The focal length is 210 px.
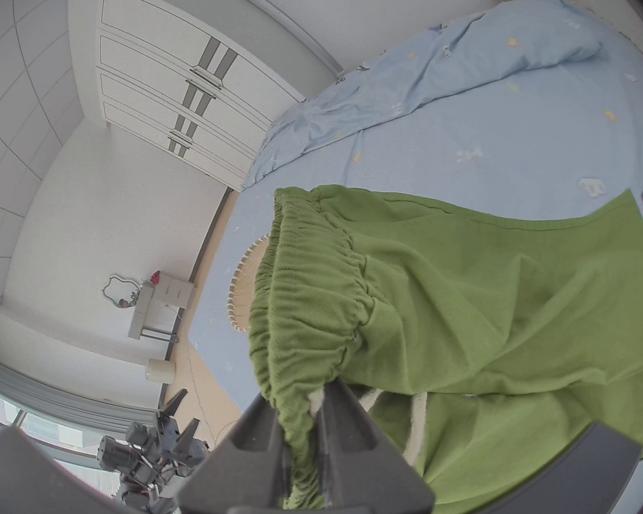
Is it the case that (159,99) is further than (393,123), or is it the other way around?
(159,99)

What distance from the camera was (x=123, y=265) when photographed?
2147mm

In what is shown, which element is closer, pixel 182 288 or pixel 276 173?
pixel 276 173

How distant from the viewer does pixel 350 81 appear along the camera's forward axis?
75.2 centimetres

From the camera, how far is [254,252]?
2.102ft

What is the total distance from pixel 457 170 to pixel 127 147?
12.044 feet

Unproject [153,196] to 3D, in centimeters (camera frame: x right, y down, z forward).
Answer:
(-236.2, -89.0, 238.1)

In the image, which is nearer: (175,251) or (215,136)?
(215,136)

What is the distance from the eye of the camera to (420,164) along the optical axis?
1.343 feet

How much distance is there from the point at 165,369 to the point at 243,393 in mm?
2704

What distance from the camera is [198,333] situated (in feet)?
2.90

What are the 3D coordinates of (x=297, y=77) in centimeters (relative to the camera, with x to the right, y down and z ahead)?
(-11.7, -106.7, 102.3)

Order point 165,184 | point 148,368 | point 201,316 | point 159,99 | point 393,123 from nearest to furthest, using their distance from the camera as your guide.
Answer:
point 393,123 < point 201,316 < point 159,99 < point 148,368 < point 165,184

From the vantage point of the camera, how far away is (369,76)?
0.60 metres

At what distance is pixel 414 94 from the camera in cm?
45.6

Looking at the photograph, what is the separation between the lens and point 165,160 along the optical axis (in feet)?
7.65

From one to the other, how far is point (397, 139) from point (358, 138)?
0.488ft

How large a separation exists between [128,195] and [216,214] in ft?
4.49

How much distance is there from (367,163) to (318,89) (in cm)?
103.2

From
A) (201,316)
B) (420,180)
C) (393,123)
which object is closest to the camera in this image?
(420,180)

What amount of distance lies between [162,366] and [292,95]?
3281 millimetres

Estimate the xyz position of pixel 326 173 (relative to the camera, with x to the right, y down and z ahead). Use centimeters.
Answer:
(1.8, -26.4, 64.3)

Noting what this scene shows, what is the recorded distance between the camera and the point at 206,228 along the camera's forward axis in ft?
9.80
